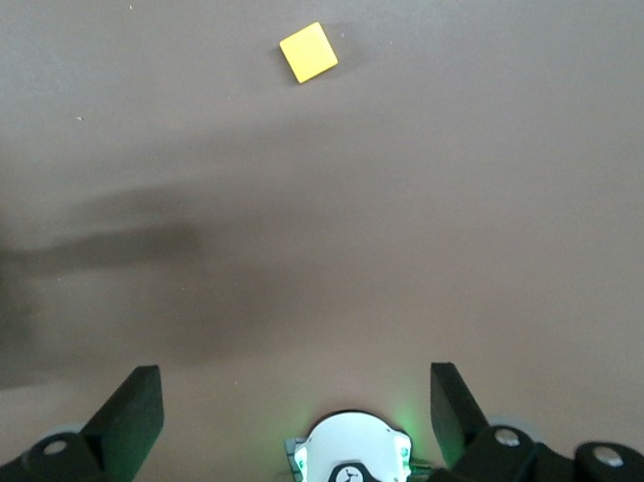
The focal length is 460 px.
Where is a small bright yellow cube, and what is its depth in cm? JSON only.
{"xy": [309, 52], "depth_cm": 51.2}
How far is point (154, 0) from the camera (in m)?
0.54
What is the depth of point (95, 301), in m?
0.66
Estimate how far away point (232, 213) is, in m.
0.62
